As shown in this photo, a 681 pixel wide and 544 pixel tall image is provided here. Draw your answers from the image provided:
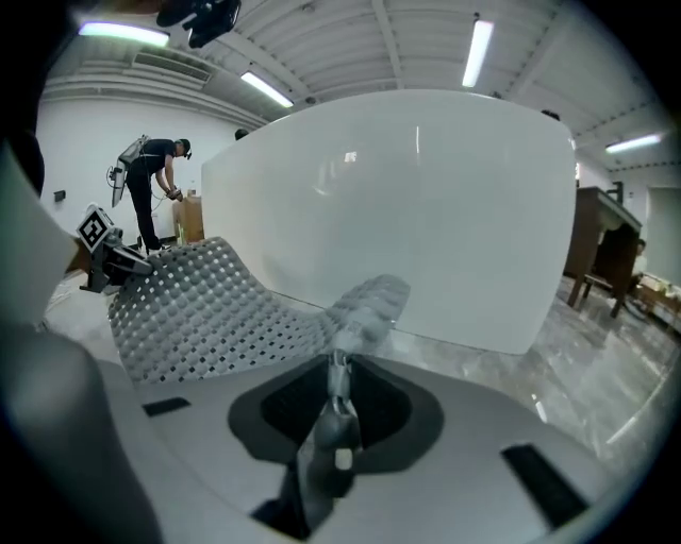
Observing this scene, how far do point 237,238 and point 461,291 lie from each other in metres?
0.74

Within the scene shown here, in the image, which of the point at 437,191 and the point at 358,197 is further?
the point at 358,197

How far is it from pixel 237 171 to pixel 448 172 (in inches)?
25.43

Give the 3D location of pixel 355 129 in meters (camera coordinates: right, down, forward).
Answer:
(0.032, -0.318, 0.280)

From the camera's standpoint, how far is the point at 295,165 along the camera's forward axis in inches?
14.46

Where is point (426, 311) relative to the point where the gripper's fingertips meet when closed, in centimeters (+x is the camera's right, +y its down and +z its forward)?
(20.5, 3.5, 23.9)

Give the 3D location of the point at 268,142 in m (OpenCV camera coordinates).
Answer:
(-0.218, -0.395, 0.378)

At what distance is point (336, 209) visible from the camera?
364mm

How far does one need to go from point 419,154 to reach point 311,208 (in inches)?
10.85

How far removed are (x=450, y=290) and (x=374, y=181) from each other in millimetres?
286

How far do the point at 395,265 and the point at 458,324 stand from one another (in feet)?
0.68

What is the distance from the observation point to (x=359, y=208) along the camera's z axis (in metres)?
0.34

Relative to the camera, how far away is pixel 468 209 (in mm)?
247

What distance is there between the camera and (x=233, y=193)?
50.5cm

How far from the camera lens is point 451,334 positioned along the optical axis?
0.33 meters

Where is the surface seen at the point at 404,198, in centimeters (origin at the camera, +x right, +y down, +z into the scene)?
(12.7, -15.4, 29.3)

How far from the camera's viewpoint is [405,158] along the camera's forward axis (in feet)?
0.87

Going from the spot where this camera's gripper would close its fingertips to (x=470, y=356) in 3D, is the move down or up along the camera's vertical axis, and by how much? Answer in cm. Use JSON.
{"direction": "down", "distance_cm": 15.2}

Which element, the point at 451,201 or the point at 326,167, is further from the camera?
the point at 326,167

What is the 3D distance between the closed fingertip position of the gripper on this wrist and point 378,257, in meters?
0.28

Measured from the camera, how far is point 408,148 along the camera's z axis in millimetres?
256

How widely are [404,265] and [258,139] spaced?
1.898ft

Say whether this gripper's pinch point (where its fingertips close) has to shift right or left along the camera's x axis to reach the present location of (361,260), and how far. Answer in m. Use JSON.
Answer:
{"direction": "right", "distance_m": 0.054}

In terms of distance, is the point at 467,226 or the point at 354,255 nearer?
the point at 467,226

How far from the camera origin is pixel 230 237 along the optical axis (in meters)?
0.59
